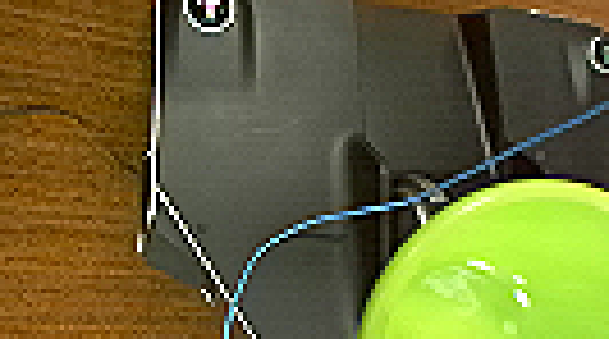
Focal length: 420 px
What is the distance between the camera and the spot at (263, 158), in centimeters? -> It's roughly 42.8 cm from the lens.
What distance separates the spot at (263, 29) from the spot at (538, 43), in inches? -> Looks like 15.0 in.
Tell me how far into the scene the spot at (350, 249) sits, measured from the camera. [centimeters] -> 41.9 cm, roughly.
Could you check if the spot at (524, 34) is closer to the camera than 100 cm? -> Yes.
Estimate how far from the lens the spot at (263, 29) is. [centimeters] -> Estimated at 46.5 cm.
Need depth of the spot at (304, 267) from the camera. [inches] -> Depth: 16.0 in.
